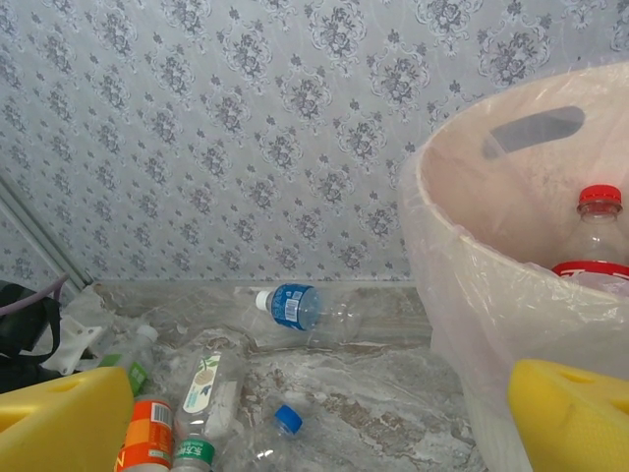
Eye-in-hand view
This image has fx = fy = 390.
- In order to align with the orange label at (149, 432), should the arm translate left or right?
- left
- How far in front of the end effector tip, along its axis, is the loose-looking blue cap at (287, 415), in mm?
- roughly 222 mm
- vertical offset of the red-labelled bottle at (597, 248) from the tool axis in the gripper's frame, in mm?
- down: 96 mm
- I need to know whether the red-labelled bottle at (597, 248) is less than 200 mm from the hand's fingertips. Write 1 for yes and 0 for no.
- 0
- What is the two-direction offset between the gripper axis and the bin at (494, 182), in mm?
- right: 155 mm and down: 27 mm
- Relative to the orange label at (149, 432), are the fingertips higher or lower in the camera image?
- higher
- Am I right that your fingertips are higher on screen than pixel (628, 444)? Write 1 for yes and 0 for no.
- 1
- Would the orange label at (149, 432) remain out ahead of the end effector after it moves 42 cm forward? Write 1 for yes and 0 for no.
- 0
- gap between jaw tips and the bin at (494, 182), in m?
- roughly 0.295 m
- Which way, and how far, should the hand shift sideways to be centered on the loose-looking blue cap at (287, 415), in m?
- left: 0.031 m
